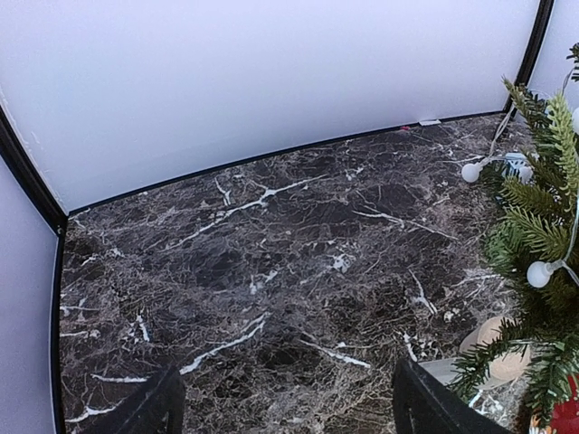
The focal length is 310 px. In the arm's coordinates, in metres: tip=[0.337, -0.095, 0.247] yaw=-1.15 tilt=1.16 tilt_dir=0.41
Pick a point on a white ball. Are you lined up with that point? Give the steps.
White ball: pixel (537, 273)
Where the gripper would land if lowered vertically: (288, 427)
Error right in the image ≈ 0.143 m
Error up in the image ≈ 0.043 m
Image right, in the arm's axes = (cos(yaw), sin(yaw)) = (cos(-1.15), sin(-1.15)) = (0.408, -0.913)
Image up, in the arm's axes = (-sin(yaw), cos(yaw)) = (0.913, 0.408)
Move = error right · image right + error up · image up = 0.143 · (0.408, -0.913) + 0.043 · (0.913, 0.408) = (0.098, -0.113) m
Goal = tip + move = (0.337, -0.095) + (0.098, -0.113) = (0.435, -0.208) m
Length of the move = √(0.098² + (-0.113)²) = 0.150 m
Lined up (within 0.02 m)? 0.150 ≥ 0.02, so no
